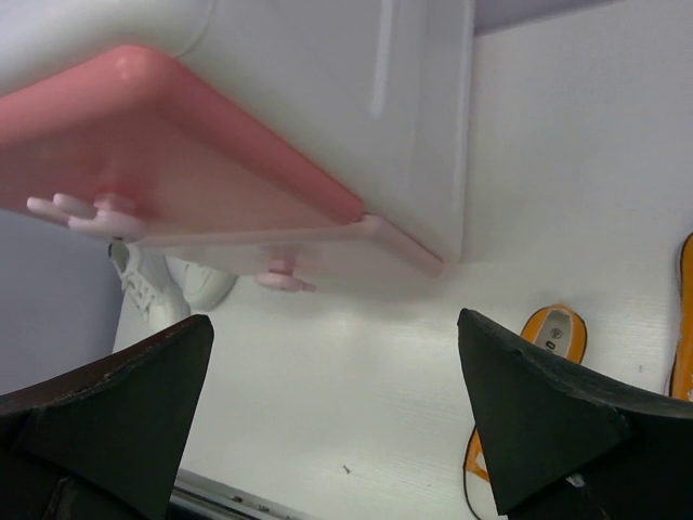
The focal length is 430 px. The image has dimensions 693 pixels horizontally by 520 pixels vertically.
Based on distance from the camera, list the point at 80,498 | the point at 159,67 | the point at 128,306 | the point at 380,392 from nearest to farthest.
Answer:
1. the point at 80,498
2. the point at 159,67
3. the point at 380,392
4. the point at 128,306

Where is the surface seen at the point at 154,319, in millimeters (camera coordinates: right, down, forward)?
(-346, 99, 758)

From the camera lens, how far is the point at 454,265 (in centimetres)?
56.1

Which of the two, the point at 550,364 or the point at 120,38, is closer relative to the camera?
the point at 550,364

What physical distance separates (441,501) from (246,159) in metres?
0.468

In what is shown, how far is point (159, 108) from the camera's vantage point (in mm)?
175

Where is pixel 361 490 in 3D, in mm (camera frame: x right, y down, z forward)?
(16, 294, 552)

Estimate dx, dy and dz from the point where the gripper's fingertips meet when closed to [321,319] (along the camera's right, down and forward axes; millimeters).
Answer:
(-36, 64, 493)

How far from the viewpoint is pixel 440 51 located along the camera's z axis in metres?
0.417

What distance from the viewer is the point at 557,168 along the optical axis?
0.527m

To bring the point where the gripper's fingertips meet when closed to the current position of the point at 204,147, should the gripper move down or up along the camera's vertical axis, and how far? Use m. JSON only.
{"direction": "up", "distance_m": 0.074}

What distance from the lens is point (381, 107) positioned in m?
0.296

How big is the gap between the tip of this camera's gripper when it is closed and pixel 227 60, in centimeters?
11.7

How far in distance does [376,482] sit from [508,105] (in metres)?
0.528

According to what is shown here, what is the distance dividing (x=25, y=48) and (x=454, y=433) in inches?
20.35

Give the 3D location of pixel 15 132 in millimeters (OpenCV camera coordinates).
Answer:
(-167, -65, 212)

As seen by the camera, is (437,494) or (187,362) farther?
(437,494)

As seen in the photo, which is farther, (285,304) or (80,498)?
(285,304)

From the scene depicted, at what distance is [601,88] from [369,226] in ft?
1.333

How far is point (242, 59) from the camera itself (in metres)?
0.182

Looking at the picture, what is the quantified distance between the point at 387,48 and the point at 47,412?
0.306 meters

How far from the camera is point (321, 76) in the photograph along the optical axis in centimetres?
23.1

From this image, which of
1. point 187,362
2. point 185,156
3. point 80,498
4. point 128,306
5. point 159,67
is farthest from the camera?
point 128,306

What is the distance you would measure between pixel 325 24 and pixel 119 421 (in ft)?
0.740

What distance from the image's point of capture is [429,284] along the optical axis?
0.573 meters

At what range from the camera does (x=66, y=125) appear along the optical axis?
0.195m

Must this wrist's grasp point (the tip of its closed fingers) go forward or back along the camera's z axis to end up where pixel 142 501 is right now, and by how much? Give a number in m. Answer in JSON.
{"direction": "back", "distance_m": 0.051}
